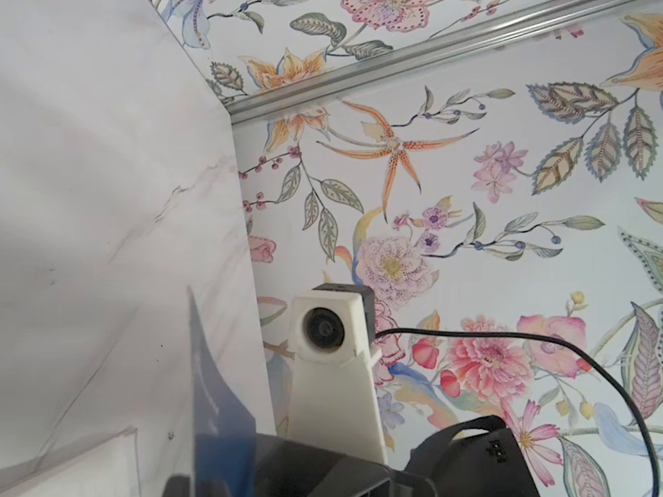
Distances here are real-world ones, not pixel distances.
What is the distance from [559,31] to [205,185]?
638mm

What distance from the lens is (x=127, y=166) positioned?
38.6cm

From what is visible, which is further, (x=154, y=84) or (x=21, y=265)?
(x=154, y=84)

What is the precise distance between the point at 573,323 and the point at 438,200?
0.25m

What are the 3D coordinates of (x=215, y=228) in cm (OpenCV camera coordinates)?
(-16.0, -2.6, 61.6)

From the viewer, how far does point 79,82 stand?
0.33 metres

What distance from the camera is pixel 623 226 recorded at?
820mm

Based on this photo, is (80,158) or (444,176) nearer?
(80,158)

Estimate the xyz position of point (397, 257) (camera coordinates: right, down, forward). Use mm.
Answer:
(98, 13, 842)

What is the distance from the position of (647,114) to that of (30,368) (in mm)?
907

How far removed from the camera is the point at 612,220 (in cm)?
82.3

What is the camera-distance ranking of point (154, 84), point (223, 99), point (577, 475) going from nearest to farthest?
point (154, 84)
point (577, 475)
point (223, 99)

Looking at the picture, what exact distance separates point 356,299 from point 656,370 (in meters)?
0.71

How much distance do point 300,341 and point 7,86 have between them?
0.22m

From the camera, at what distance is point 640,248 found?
2.672 ft

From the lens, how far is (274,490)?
0.695 ft

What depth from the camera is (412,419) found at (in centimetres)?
80.0

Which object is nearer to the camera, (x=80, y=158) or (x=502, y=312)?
(x=80, y=158)

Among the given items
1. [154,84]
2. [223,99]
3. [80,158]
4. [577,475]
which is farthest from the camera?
[223,99]

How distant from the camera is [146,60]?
47.4 cm

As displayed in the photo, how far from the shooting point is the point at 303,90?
2.877ft

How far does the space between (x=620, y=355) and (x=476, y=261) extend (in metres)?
0.22

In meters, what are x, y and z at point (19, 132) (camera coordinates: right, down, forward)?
(-0.188, -0.066, 0.246)
